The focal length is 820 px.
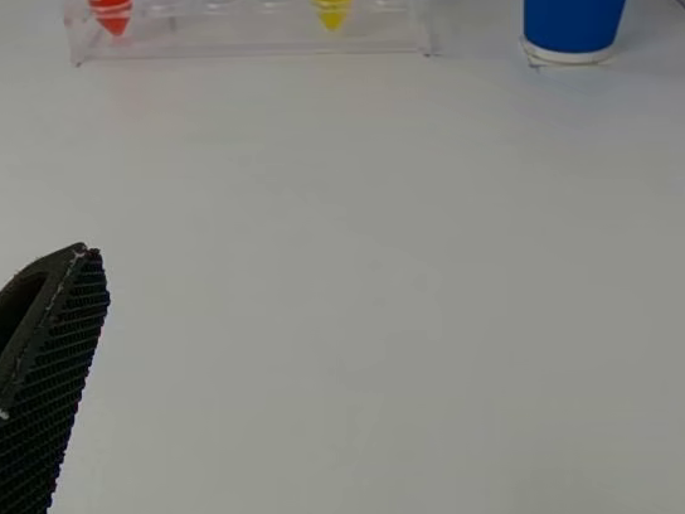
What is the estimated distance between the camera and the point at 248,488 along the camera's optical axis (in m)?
0.262

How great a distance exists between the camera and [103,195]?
0.410 meters

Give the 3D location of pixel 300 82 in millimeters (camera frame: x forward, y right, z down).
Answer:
(514, -26, -107)

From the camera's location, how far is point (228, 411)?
28.9cm

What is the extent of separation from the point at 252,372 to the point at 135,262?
0.091 metres

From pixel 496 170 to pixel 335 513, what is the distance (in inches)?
8.88

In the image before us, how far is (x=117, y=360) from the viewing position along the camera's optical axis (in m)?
0.313

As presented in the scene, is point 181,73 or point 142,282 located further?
point 181,73

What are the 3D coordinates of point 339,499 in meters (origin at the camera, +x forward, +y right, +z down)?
(0.257, -0.001, 0.077)

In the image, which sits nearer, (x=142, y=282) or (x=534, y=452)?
(x=534, y=452)

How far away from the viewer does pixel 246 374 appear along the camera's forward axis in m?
0.305

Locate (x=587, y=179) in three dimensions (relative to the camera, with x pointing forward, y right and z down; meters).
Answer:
(0.414, 0.123, -0.039)

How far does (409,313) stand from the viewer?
1.087 feet

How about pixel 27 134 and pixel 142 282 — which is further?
pixel 27 134

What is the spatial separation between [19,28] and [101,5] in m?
0.104

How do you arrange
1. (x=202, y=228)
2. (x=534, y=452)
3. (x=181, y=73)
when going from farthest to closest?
1. (x=181, y=73)
2. (x=202, y=228)
3. (x=534, y=452)

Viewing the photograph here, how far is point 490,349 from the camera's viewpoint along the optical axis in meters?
0.313

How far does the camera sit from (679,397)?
0.950 feet

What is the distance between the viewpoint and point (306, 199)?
15.89 inches

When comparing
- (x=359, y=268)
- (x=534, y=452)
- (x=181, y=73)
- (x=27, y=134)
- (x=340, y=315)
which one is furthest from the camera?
(x=181, y=73)

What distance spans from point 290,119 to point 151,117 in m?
0.081

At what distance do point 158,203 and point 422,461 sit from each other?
0.202 metres

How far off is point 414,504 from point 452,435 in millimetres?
32
